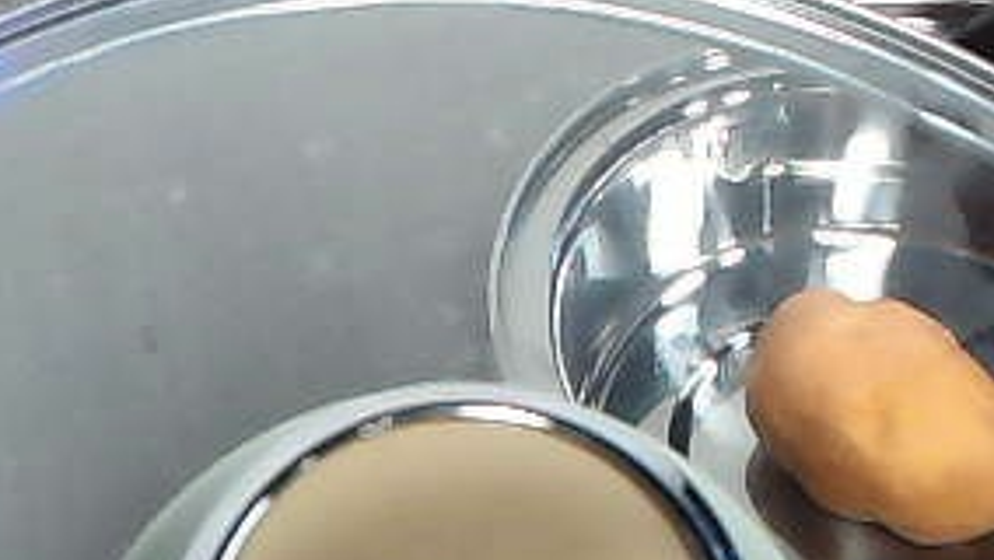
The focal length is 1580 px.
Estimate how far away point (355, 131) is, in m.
0.66
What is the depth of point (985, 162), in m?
0.20
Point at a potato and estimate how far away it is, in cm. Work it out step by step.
Pixel: (894, 428)
Edges: (812, 497), (961, 349)
Span in pixels = √((961 - 812)² + (497 - 349)²) = 210 px
Physical span ≈ 6.2 cm
Distance = focal length × physical span / span in pixels = 1580 × 6.2 / 210 = 46.6 cm
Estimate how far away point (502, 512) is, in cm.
11.4
